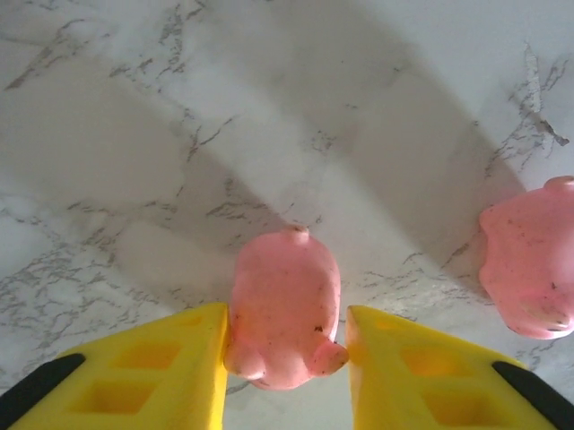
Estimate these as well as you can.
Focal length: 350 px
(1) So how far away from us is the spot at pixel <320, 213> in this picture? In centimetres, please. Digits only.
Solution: 10.9
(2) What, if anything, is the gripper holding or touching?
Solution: The gripper's jaws are positioned around a pink toy and appear to be touching it.
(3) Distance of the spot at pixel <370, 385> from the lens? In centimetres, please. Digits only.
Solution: 7.0
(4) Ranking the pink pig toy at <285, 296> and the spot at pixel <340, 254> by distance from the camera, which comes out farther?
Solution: spot at pixel <340, 254>
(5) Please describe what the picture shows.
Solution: The picture shows a yellow gripper with its jaws around a pink, smudged toy on a white marble-patterned surface, with a second pink toy partly visible at the right edge.
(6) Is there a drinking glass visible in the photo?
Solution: No, there is not.
